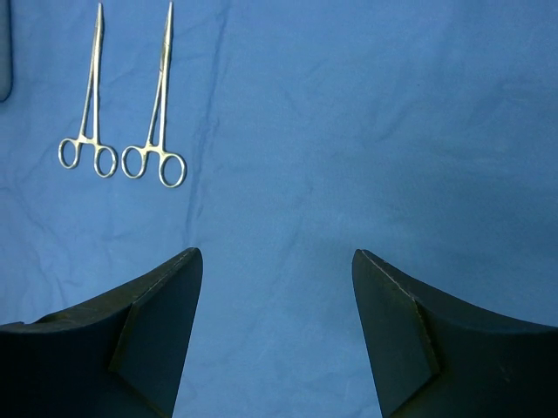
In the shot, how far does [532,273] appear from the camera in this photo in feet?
0.724

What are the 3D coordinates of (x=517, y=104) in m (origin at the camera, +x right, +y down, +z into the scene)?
(0.152, -0.065, 0.215)

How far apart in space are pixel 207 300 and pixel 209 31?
231mm

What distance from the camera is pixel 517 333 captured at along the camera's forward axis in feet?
0.146

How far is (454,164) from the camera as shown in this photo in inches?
9.07

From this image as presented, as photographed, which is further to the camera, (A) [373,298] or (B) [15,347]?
(A) [373,298]

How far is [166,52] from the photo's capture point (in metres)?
0.298

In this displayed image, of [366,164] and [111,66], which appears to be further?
[111,66]

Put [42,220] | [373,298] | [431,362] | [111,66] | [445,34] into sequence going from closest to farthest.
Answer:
[431,362], [373,298], [445,34], [111,66], [42,220]

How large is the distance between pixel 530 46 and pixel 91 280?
0.420 m

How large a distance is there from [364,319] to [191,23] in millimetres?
275

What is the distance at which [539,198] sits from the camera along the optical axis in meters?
0.216

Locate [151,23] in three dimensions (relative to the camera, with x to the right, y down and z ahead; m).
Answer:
(-0.112, -0.164, 0.301)

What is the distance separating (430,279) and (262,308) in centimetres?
13.5

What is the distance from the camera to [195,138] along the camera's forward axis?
0.975 feet

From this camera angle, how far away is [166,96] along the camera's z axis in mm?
303

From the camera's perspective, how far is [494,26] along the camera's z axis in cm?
21.4
